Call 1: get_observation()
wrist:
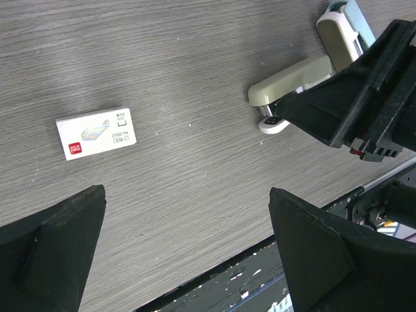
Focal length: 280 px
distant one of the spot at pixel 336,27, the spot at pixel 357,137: the spot at pixel 336,27
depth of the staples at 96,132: 21.2 centimetres
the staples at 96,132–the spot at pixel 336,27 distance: 27.2 centimetres
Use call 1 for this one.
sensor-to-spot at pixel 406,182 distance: 50.3 centimetres
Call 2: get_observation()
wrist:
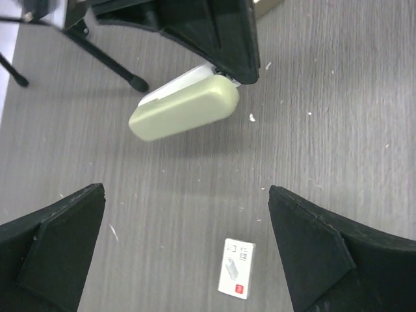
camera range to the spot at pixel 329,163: 29.2 centimetres
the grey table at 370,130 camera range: 28.3 centimetres
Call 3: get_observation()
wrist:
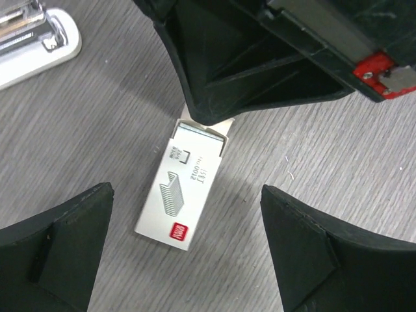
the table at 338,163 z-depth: 18.1 centimetres
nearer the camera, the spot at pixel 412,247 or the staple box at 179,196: the spot at pixel 412,247
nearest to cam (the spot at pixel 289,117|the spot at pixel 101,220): the spot at pixel 101,220
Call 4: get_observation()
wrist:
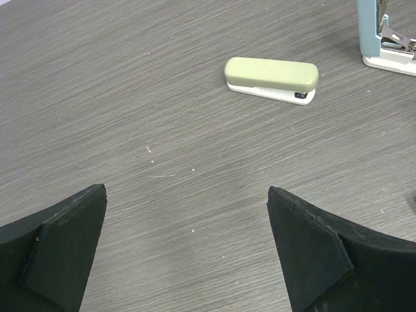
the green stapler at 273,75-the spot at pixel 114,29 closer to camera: the green stapler at 273,75
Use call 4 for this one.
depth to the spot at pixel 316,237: 9.4 centimetres
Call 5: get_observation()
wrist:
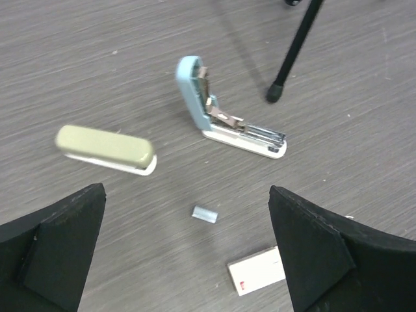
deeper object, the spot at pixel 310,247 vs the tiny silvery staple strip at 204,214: the tiny silvery staple strip at 204,214
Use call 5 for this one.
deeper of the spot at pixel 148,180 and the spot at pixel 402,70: the spot at pixel 402,70
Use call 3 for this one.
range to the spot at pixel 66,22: 15.8 centimetres
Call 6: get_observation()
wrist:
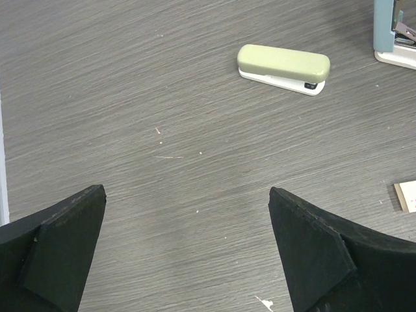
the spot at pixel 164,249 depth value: 34.0 centimetres
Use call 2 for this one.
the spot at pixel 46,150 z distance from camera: 46.3 centimetres
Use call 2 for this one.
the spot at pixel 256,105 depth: 33.3 centimetres
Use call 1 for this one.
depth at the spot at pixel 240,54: 28.3 centimetres
